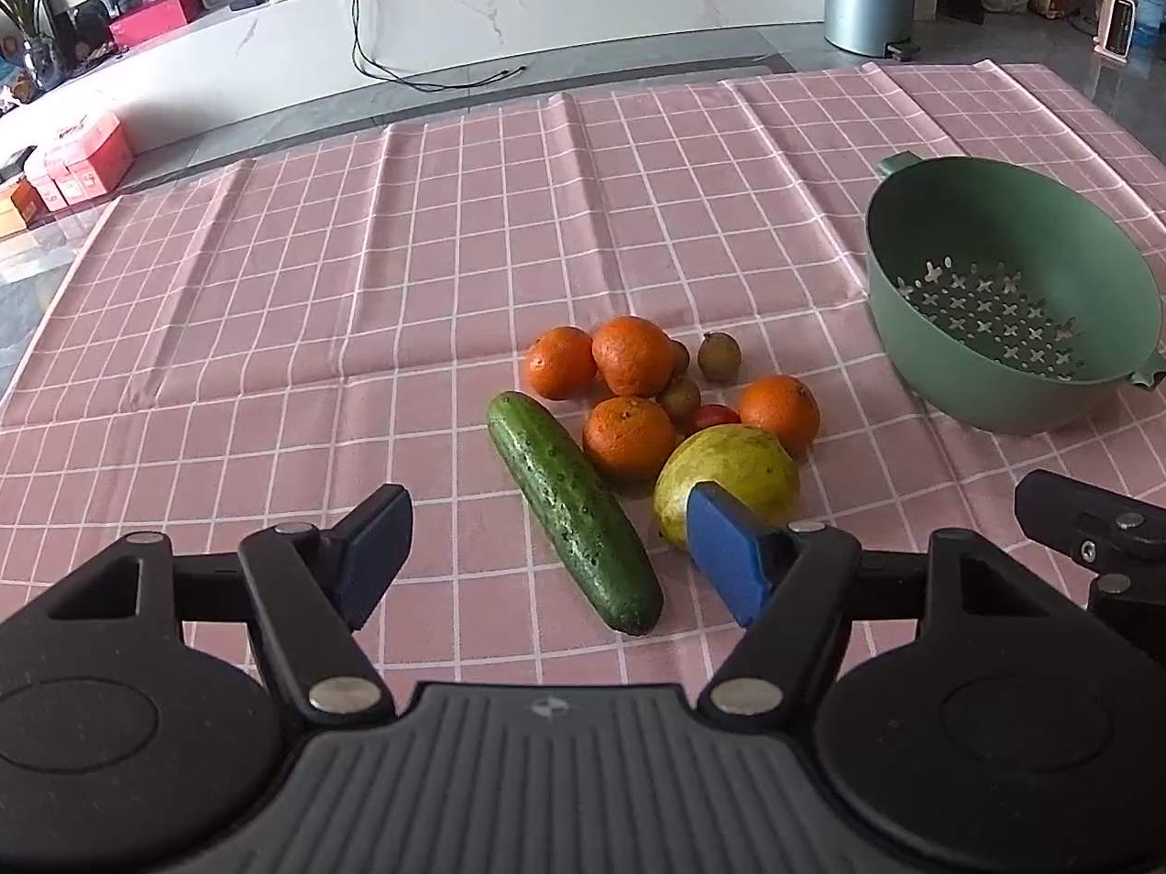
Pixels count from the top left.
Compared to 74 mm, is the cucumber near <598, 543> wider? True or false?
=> false
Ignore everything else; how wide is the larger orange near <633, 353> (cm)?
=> Maybe 4 cm.
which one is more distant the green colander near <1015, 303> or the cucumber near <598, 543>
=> Probably the green colander.
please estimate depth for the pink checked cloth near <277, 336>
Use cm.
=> Around 48 cm.
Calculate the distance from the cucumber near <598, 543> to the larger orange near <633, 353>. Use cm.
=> roughly 10 cm
